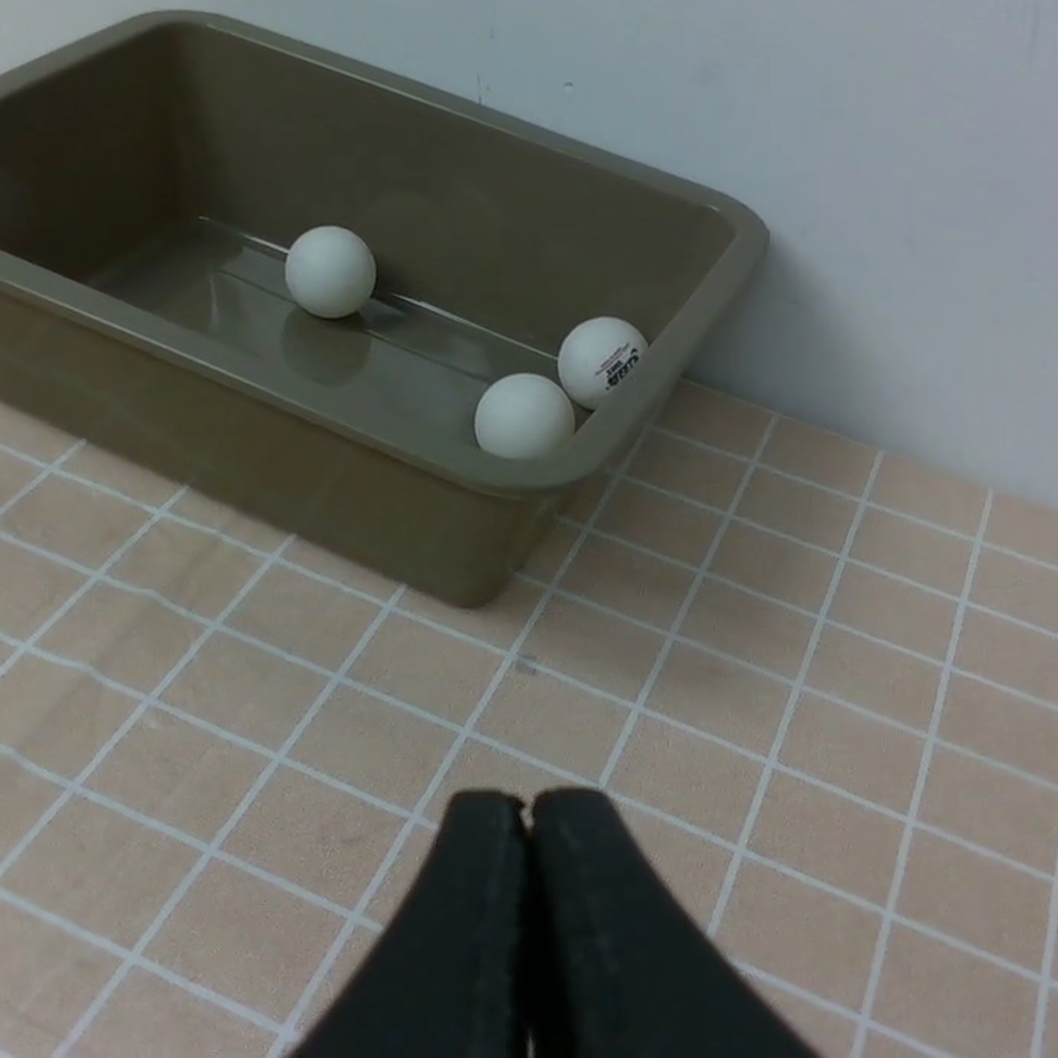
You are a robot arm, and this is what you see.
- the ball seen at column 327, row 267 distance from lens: 600 mm
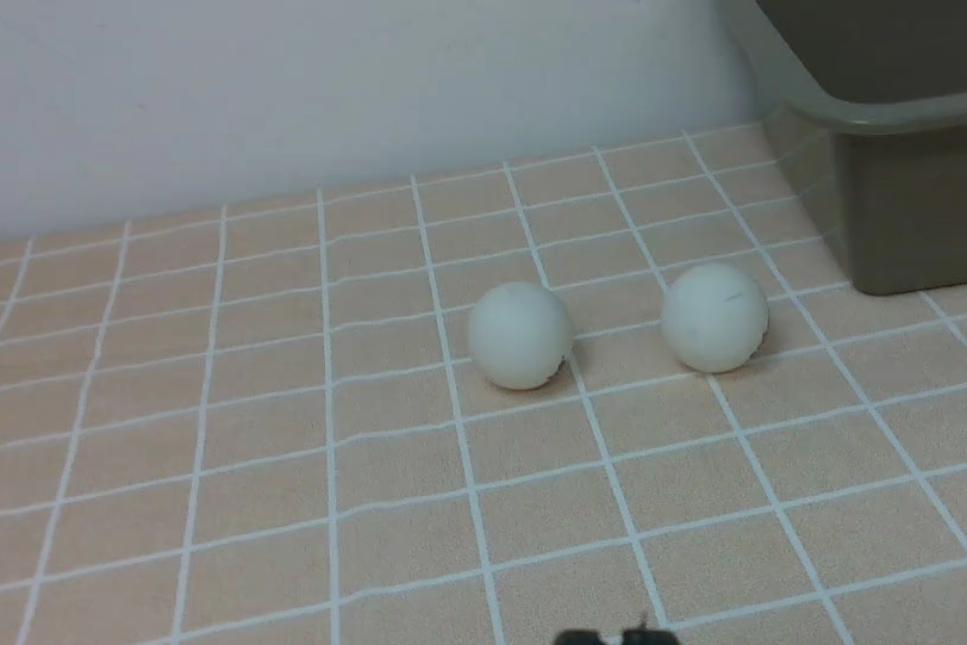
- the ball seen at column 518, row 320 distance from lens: 379 mm
